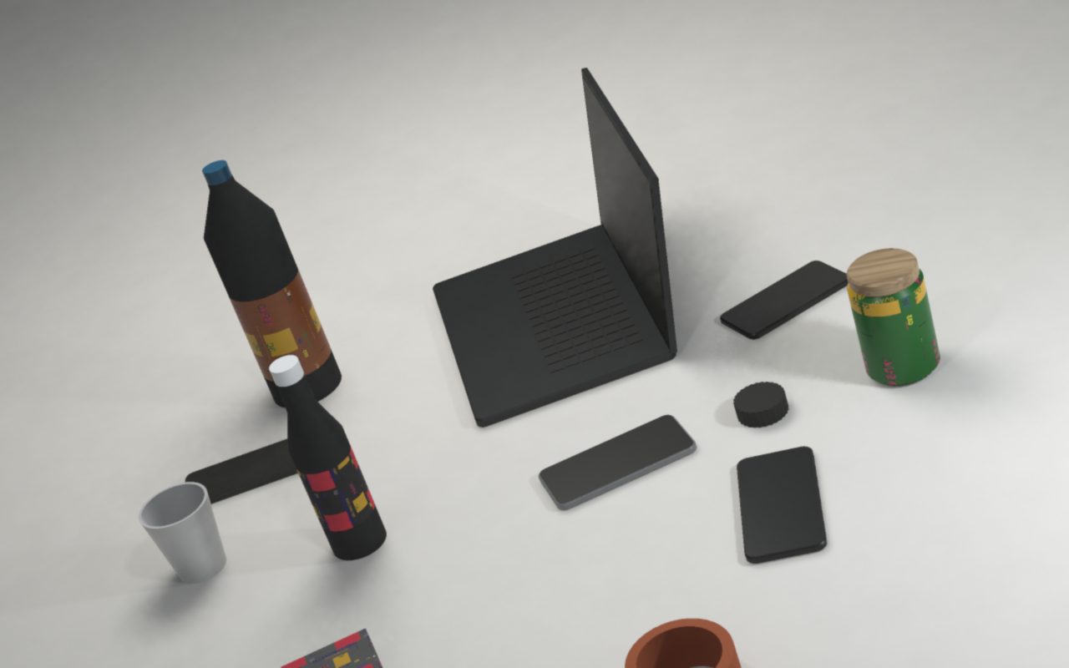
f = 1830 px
[request] What distance separates the jar seen at [893, 316] from the phone seen at [780, 505]?
[reply] 0.8ft.
[request] Please determine whether the point at [522, 300] is closer to the camera than the jar seen at [893, 316].
[reply] No.
[request] Give me the range from the camera to the point at [243, 117].
[reply] 10.0ft.
[request] For my depth test, please say which of the phone seen at [780, 505] and the point at [58, 297] is the farther object.
[reply] The point at [58, 297].
